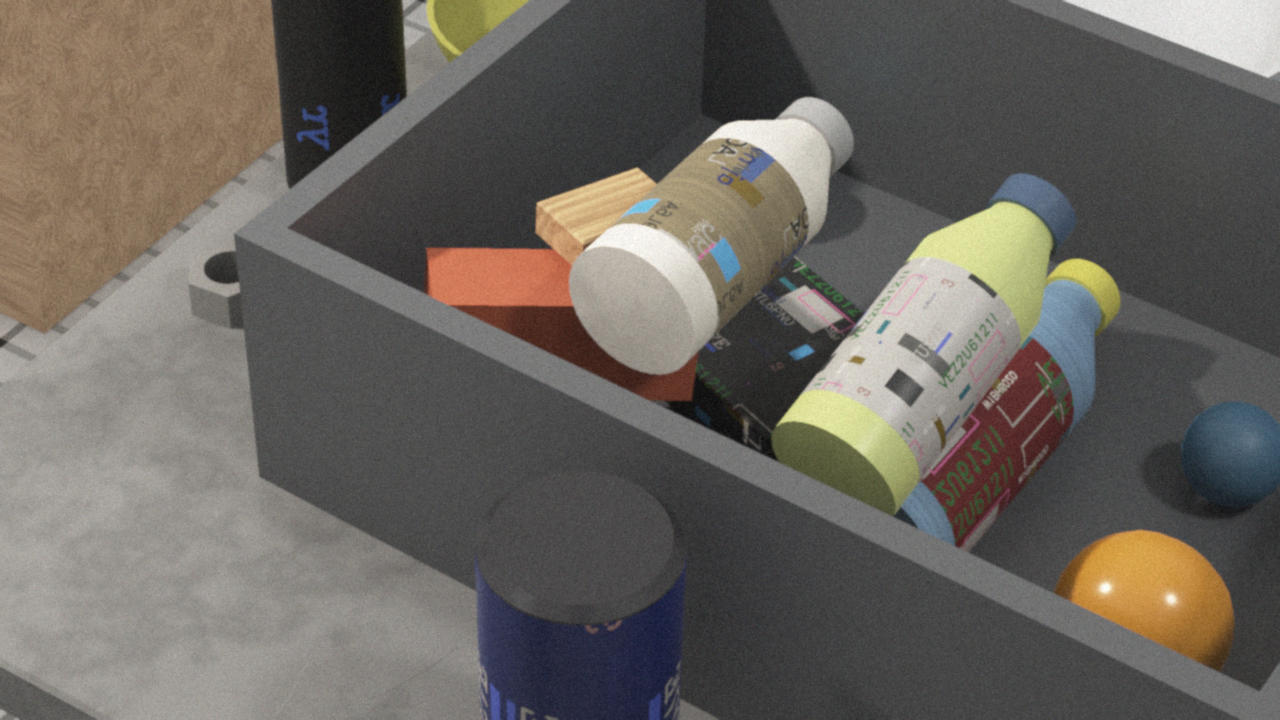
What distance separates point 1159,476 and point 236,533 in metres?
0.351

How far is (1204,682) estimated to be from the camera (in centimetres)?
81.4

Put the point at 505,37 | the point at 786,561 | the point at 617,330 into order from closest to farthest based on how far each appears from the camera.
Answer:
the point at 786,561
the point at 617,330
the point at 505,37

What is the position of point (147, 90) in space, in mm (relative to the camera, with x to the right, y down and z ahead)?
(-451, -247, 2503)

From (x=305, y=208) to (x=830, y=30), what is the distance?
27.3cm

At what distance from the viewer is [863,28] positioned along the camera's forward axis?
112.9 centimetres

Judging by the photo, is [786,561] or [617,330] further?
[617,330]

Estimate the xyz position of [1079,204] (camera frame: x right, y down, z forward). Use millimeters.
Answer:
(179, -63, 1115)

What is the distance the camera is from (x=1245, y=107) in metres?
1.040

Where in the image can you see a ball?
[1232,454]

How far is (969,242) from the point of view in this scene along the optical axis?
3.088ft

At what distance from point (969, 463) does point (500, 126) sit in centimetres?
23.4

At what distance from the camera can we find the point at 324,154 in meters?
1.132

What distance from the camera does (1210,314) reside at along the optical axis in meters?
1.107

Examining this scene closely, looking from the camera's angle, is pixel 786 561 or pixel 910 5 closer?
pixel 786 561

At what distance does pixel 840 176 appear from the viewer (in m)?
1.181

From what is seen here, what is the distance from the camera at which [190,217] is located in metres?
2.642

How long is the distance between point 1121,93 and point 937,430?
219 millimetres
